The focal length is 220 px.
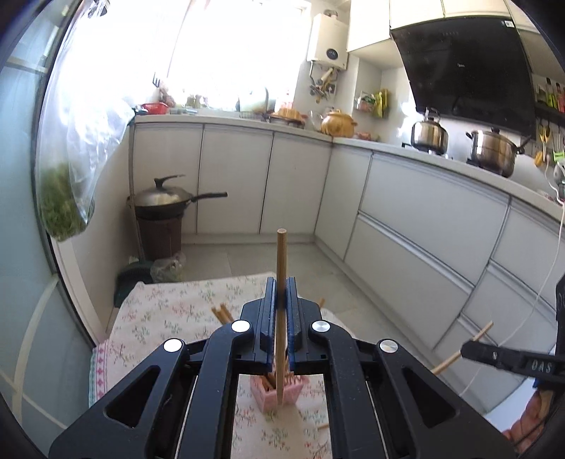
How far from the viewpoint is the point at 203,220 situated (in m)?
1.242

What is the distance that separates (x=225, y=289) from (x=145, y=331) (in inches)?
10.16

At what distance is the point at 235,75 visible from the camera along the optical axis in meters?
1.441

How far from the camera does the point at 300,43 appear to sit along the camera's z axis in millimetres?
1422

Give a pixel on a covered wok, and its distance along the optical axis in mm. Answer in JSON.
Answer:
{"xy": [165, 199], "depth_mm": 849}

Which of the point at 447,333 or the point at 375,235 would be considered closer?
the point at 447,333

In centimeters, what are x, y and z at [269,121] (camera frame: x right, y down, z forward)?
(-9.7, -77.9, 141.3)

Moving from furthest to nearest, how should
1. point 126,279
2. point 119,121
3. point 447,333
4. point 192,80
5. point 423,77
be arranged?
point 192,80 > point 423,77 > point 126,279 > point 447,333 > point 119,121

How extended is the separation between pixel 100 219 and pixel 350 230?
3.997ft

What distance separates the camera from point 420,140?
0.902 m

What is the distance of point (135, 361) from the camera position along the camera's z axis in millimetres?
310

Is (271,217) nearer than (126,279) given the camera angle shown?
No

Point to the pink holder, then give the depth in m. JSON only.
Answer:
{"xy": [292, 388], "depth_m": 0.266}

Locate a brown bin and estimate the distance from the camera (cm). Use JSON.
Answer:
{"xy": [159, 234], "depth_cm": 90.2}

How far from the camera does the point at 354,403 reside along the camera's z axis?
4.2 cm

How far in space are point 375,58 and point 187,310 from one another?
200.5 centimetres

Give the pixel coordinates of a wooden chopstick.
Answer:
(281, 261)

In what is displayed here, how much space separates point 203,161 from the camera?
1092 mm

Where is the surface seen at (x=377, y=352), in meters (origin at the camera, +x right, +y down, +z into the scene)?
(0.033, 0.043, 0.063)

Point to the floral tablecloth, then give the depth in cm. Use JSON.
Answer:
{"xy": [169, 317], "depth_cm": 44.5}

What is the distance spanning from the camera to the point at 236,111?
1504 millimetres

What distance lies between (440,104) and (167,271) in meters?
1.740
